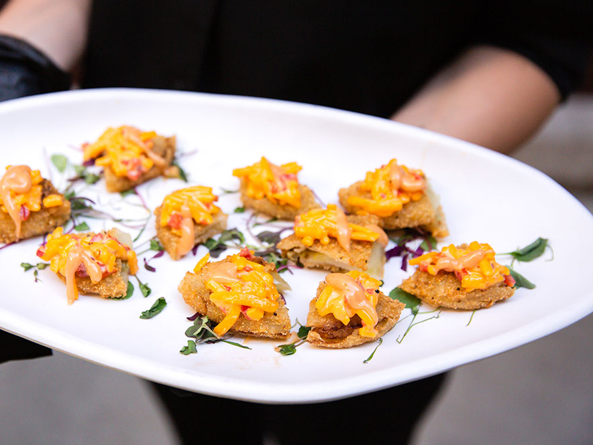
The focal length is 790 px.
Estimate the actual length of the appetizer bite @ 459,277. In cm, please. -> Around 5.3 cm
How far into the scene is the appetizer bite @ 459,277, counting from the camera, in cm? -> Around 37.7 cm
